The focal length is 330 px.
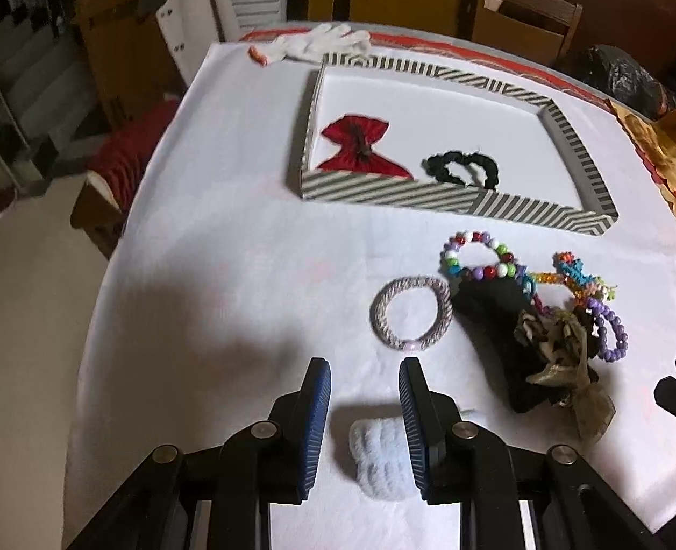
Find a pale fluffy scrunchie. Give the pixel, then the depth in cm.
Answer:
[381,459], 15.4 cm

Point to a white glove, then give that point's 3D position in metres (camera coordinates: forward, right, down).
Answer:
(317, 43), at (0.417, -0.039, -0.354)

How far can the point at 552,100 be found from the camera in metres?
0.354

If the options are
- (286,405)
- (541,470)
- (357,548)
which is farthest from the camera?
(357,548)

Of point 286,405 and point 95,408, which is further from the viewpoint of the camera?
point 95,408

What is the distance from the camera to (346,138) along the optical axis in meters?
0.301

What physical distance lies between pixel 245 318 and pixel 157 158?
223mm

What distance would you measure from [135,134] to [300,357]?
0.965 m

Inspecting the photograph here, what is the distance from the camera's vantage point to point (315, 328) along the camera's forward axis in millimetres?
226

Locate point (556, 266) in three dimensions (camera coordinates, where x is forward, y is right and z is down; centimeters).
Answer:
(26.2, 20.5, -1.0)

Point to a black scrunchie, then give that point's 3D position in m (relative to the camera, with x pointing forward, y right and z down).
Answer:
(465, 169), at (0.308, 0.129, -0.109)

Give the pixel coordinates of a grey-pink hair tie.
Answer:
(409,317)

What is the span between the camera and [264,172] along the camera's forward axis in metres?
0.291

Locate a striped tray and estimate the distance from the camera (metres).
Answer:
[393, 193], 0.261 metres

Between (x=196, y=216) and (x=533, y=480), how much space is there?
285mm

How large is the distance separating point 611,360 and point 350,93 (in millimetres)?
402

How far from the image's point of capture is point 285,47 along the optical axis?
0.406m

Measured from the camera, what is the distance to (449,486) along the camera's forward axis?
63 mm

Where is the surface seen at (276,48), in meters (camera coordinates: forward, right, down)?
(0.403, -0.099, -0.336)

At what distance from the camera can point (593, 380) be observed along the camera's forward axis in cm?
18.1

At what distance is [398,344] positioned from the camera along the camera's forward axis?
217 millimetres

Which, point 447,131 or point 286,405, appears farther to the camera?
point 447,131

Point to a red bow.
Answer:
[360, 145]
